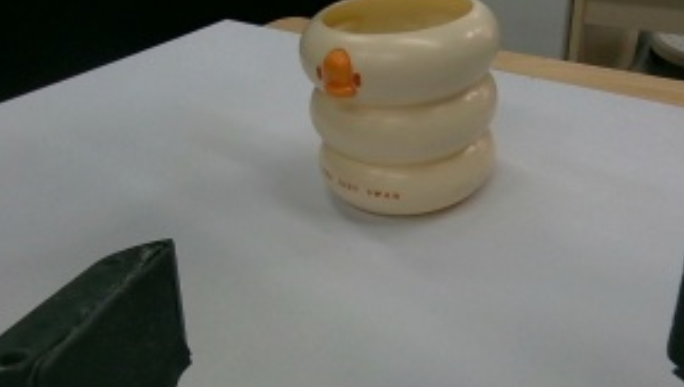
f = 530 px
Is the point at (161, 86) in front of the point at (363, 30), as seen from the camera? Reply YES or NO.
NO

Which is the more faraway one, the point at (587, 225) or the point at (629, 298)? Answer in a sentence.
When the point at (587, 225) and the point at (629, 298) are compared by camera distance, the farther is the point at (587, 225).

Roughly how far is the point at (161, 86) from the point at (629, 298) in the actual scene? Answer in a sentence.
Measured point to point, the point at (161, 86) and the point at (629, 298) are 43.4 centimeters apart.

